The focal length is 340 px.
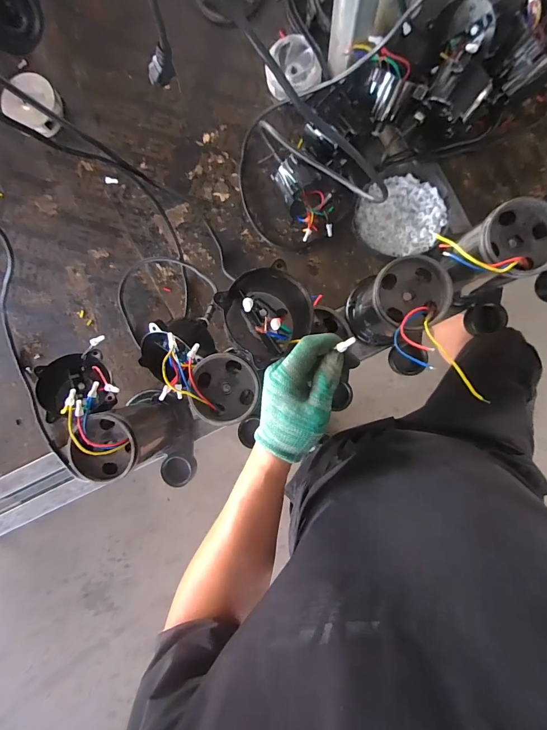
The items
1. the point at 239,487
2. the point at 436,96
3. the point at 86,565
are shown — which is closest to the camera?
the point at 239,487

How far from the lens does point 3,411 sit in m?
0.731

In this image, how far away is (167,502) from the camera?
1.369 metres

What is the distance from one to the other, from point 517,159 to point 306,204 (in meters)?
0.357

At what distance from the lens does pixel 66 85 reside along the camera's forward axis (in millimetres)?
624

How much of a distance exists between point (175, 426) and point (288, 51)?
65.7cm

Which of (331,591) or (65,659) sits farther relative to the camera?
(65,659)

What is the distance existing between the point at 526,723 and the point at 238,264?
1.954 ft

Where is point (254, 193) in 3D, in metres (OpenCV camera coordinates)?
(-0.033, -0.304, 0.612)

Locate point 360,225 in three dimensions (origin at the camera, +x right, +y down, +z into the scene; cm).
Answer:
(14.3, -22.9, 56.8)

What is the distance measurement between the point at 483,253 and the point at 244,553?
0.444 meters

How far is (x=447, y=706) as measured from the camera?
16.5 centimetres

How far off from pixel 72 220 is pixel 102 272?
10.8 cm

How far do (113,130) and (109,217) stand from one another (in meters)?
0.156

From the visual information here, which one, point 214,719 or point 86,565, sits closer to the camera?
point 214,719

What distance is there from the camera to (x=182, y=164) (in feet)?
1.994

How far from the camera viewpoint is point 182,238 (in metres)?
0.628

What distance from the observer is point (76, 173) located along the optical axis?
2.067 ft

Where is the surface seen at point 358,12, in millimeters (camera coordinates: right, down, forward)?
(108, -449, 439)

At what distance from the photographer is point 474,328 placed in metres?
0.563

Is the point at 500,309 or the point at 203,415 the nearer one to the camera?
the point at 203,415

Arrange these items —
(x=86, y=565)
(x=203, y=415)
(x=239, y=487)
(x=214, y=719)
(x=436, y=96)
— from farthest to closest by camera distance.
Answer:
(x=86, y=565), (x=436, y=96), (x=203, y=415), (x=239, y=487), (x=214, y=719)

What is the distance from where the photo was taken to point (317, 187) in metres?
0.565
